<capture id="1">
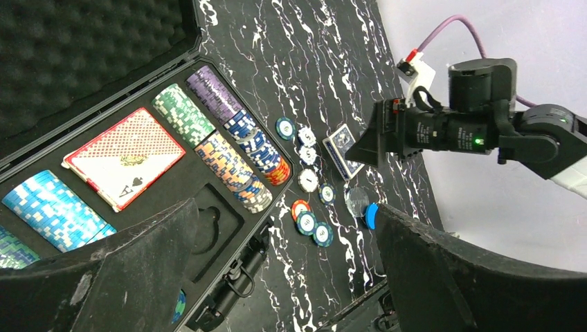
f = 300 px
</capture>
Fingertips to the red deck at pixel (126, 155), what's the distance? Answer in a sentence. The Euclidean distance from the gripper fingertips to the red deck at pixel (126, 155) is 213 millimeters.
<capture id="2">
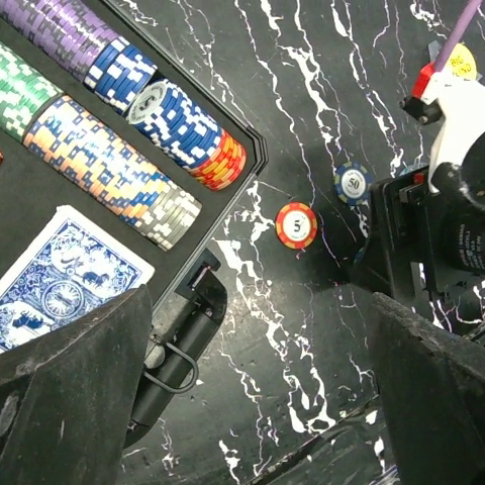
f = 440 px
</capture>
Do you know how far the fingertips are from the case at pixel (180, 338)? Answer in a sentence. Measured from the fingertips, the case at pixel (180, 338) is 185 millimeters away.
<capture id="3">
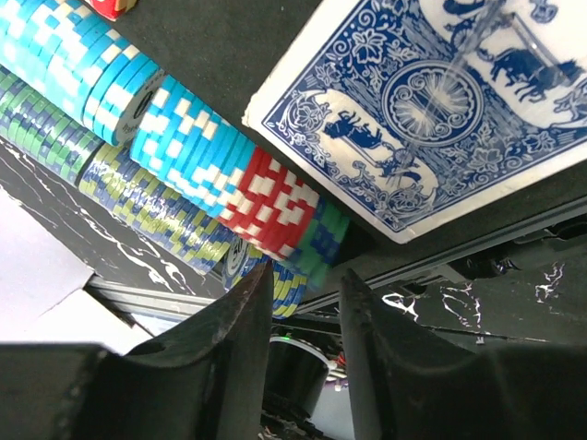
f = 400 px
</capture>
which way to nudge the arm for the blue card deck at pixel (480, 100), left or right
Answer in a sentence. Relative to the gripper, the blue card deck at pixel (480, 100) is on the right.
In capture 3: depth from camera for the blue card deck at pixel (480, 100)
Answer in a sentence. The distance between the camera and the blue card deck at pixel (480, 100) comes out to 85 millimeters.
